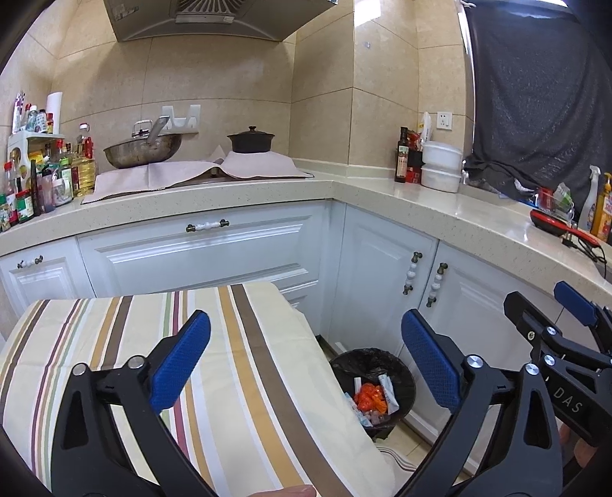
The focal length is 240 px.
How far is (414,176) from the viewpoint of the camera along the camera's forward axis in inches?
35.71

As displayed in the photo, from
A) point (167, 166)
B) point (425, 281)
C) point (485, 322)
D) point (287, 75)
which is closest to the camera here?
point (485, 322)

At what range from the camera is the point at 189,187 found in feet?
1.765

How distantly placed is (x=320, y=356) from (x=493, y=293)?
37.7 centimetres

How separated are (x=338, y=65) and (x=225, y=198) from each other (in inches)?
28.99

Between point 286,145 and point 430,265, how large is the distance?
100.3 centimetres

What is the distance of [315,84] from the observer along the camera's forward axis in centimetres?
90.7

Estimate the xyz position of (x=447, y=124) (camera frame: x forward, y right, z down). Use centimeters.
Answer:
(83.9, 64.5, -56.4)

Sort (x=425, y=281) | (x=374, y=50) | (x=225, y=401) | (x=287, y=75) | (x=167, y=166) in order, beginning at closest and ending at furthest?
1. (x=225, y=401)
2. (x=425, y=281)
3. (x=167, y=166)
4. (x=374, y=50)
5. (x=287, y=75)

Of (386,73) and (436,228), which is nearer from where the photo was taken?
(436,228)

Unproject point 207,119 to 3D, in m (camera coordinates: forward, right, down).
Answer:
(0.935, -0.472, -0.607)

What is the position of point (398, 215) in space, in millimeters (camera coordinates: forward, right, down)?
(543, 222, -77)

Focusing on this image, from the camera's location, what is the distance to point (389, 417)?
0.483 meters

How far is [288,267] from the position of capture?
799mm

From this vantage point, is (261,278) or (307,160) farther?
(307,160)

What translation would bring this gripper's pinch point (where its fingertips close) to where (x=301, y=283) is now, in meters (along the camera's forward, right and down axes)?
(0.729, -0.020, 0.097)

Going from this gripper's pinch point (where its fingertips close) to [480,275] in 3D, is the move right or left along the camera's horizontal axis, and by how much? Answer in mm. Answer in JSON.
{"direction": "right", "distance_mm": 366}

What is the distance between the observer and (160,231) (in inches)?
20.65

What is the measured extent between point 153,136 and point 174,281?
1.380 ft

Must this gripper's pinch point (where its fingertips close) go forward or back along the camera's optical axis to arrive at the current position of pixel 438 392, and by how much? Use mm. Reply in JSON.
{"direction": "back", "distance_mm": 62}

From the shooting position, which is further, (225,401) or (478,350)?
(478,350)

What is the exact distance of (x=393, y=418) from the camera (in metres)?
0.465

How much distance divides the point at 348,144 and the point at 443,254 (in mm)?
556

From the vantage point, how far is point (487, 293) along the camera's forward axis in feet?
1.270

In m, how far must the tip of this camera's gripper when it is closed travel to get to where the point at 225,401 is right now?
0.250

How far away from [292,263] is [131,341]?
564 mm

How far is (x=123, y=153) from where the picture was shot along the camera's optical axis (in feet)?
1.756
